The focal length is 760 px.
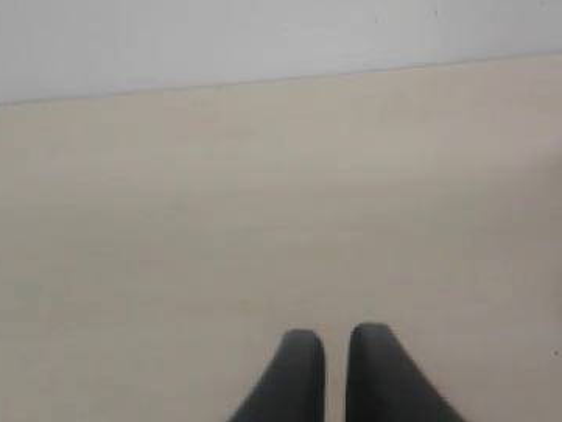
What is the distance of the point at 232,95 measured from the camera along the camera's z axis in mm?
668

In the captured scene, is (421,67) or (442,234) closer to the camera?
(442,234)

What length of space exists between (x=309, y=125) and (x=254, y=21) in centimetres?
11.5

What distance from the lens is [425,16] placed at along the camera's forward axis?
65.5 centimetres

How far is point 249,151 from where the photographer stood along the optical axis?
1.886 feet

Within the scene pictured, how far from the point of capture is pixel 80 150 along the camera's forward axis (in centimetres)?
60.6

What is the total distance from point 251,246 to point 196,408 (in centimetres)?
13.0

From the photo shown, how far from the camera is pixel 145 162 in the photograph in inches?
22.73

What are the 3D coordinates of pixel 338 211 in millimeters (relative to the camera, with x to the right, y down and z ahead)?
(37, 0, 493)

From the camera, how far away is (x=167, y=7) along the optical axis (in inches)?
25.39

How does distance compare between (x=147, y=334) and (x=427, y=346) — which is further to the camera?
(x=147, y=334)

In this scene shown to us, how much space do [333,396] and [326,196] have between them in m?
0.181

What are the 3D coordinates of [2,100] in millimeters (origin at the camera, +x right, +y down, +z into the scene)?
(-240, -96, 687)

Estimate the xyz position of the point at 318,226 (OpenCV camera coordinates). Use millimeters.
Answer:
(24, 10, 480)

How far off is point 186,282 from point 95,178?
0.514 feet

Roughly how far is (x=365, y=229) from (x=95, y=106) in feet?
1.016

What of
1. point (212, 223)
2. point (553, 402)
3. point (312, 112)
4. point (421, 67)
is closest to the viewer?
point (553, 402)

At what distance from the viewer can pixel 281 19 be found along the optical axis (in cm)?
65.3

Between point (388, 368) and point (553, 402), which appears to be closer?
point (388, 368)

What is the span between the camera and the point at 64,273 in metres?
0.467

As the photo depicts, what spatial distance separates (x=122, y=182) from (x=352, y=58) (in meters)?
0.242

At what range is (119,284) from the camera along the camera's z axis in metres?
0.450

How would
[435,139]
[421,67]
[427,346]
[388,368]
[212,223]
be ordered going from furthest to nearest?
[421,67], [435,139], [212,223], [427,346], [388,368]
